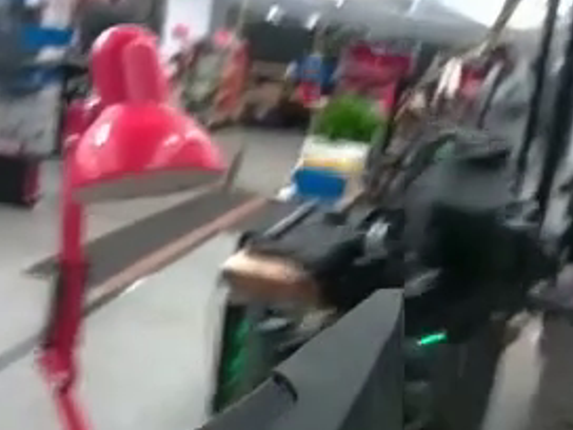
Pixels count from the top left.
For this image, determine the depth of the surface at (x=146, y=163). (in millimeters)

529 mm

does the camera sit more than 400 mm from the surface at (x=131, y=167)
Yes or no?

Yes

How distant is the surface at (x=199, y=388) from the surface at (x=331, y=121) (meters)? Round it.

1.28 m

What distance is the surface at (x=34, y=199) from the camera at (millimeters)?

5237 mm

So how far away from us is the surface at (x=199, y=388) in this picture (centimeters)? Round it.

295 cm

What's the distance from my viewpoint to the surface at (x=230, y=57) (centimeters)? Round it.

553 cm

